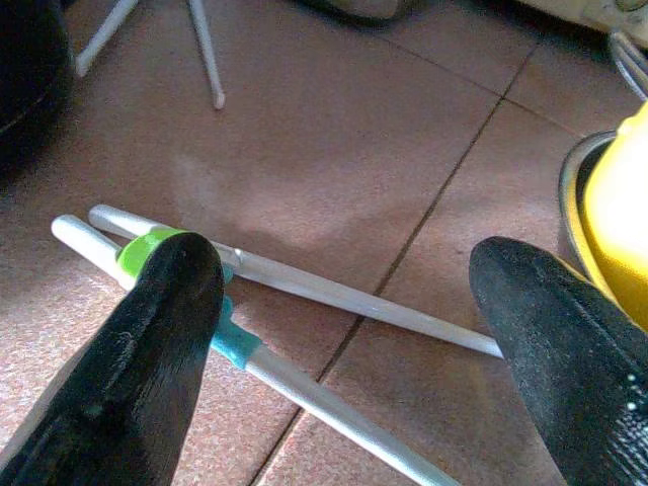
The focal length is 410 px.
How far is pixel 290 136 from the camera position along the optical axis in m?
0.174

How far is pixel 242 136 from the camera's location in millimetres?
168

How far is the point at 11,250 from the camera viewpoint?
0.120 m

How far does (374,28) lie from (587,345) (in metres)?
0.233

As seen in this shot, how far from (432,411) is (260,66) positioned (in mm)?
171

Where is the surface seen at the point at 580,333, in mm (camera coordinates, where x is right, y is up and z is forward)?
(41, -15, 66)

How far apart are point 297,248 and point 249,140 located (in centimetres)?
5.6

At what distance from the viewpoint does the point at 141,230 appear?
128mm

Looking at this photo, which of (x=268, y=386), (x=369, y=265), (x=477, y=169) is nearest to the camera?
(x=268, y=386)

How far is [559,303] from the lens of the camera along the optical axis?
0.237 feet

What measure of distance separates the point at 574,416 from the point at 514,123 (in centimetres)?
18.3

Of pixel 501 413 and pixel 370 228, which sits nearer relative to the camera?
pixel 501 413

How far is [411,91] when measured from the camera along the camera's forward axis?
8.41 inches

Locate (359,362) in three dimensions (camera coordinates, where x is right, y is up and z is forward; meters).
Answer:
(0.010, -0.035, 0.120)

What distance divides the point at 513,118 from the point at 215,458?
0.210 metres

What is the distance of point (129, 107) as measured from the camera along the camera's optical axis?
0.165m

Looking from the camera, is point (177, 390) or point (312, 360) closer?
point (177, 390)

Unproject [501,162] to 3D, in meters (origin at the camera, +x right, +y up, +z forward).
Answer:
(0.082, 0.038, 0.191)

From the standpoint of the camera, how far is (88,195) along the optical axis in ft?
0.446

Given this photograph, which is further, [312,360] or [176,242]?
[312,360]

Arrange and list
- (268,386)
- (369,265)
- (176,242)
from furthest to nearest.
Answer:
(369,265)
(268,386)
(176,242)

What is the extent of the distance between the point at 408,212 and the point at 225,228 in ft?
0.230

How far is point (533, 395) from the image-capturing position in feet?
0.258
